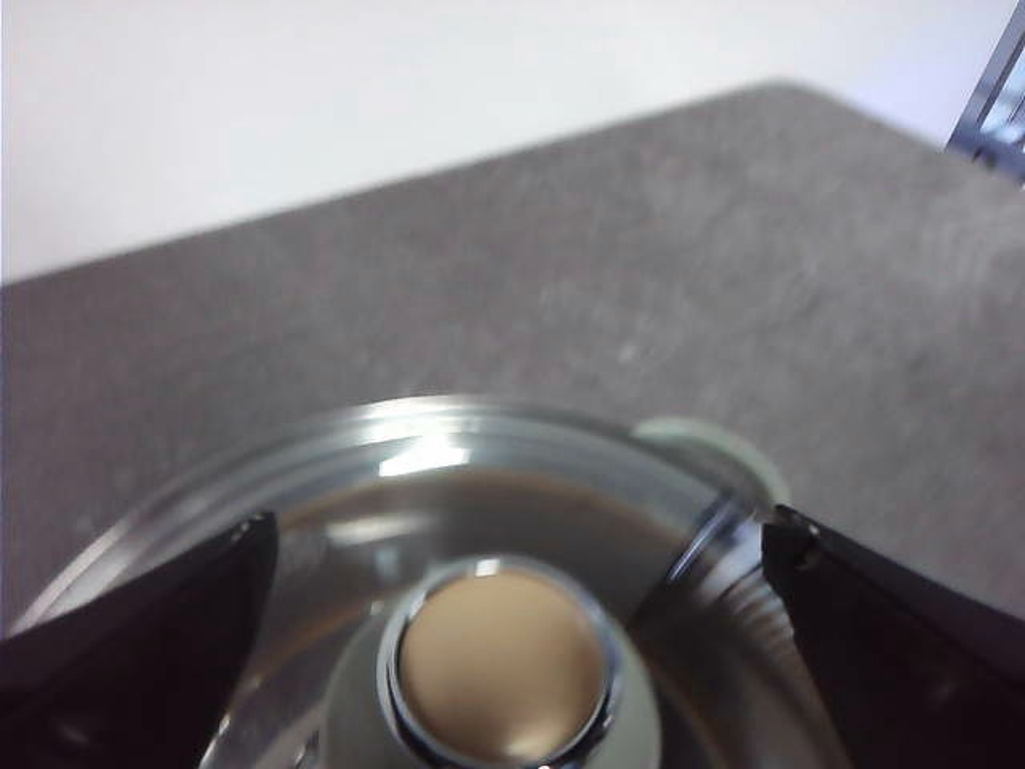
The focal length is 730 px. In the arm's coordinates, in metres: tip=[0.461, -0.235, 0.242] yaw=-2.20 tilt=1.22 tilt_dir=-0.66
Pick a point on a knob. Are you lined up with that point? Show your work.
Knob: pixel (498, 667)
Where the gripper would land if lowered vertically: (513, 624)
Error right in the picture ≈ -0.003 m
Error up in the picture ≈ -0.010 m
Picture right, in the arm's axes = (cos(yaw), sin(yaw)) = (cos(-2.20), sin(-2.20)) = (-0.589, -0.808)
Picture up, in the arm's axes = (-sin(yaw), cos(yaw)) = (0.808, -0.589)
Move = error right × picture right + error up × picture up = -0.003 × (-0.589, -0.808) + (-0.010) × (0.808, -0.589) = (-0.006, 0.008) m
New position = tip + move = (0.461, -0.235) + (-0.006, 0.008) = (0.455, -0.227) m
Length of the move = √((-0.006)² + 0.008²) = 0.010 m
Lined up (within 0.02 m)? 0.010 < 0.02, so yes
